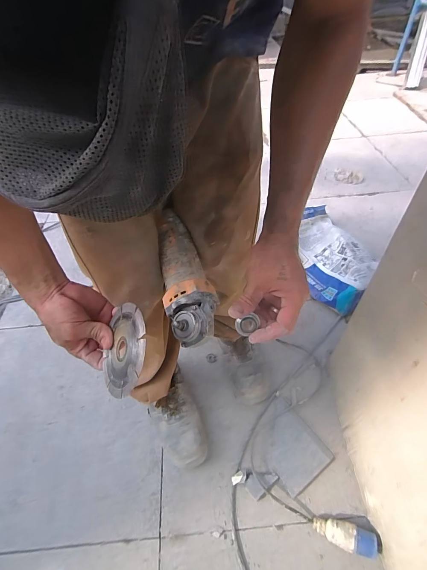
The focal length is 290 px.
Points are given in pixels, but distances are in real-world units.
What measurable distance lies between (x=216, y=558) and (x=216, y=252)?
632mm

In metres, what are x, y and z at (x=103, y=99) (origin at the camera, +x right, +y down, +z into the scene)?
(-0.060, -0.100, 0.160)

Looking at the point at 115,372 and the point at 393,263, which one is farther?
the point at 393,263

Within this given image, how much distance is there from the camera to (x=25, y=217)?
0.348 meters

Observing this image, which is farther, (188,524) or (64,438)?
(64,438)

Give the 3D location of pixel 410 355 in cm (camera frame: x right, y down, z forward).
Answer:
(31.4, 11.2, 46.7)

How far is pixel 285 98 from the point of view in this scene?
13.22 inches

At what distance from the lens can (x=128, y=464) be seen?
0.728 m

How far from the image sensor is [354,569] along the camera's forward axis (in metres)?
0.574

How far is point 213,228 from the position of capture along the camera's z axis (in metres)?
0.463

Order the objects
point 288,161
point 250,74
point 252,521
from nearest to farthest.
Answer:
1. point 288,161
2. point 250,74
3. point 252,521

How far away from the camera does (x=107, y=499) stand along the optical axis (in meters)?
0.689

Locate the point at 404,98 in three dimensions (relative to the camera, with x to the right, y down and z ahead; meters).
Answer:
(1.327, -1.294, 2.048)

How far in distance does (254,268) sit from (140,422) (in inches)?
25.64

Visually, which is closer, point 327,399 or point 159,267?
point 159,267

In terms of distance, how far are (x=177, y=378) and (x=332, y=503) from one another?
0.439 m

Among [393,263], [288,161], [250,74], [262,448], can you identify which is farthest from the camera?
[262,448]

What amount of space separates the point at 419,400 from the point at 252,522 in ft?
1.493

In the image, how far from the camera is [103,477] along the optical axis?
0.719 metres

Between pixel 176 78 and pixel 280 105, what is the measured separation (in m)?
0.218

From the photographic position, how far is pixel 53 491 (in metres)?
0.709

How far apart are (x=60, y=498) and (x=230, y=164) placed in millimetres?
830

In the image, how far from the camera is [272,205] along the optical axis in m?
0.350
